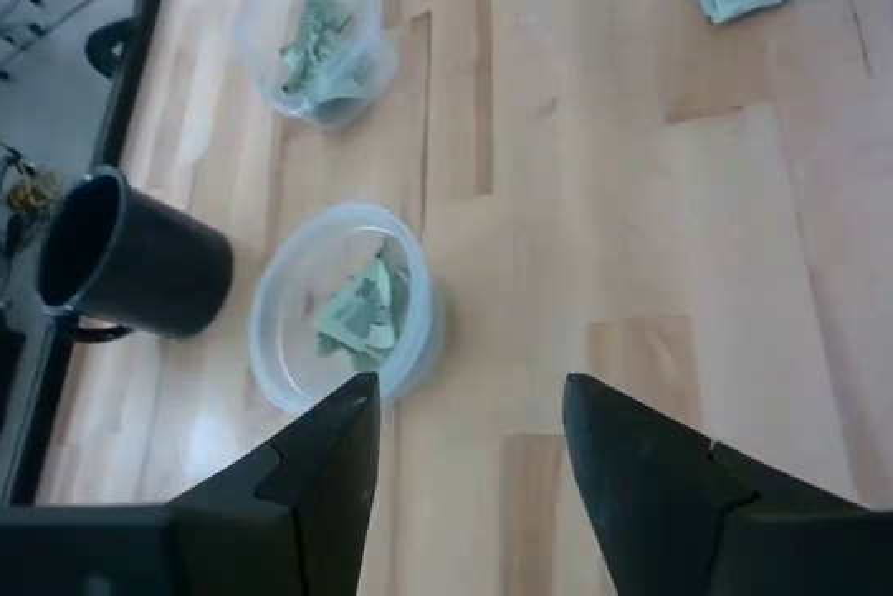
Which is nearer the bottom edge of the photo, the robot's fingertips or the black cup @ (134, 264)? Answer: The robot's fingertips are nearer the bottom of the photo than the black cup @ (134, 264).
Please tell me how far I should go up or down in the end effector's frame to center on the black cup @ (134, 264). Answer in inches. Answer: It's 1.3 inches down.
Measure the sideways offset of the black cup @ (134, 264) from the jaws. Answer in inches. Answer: That's 7.3 inches left.
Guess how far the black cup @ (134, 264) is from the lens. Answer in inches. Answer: Its depth is about 12.7 inches.
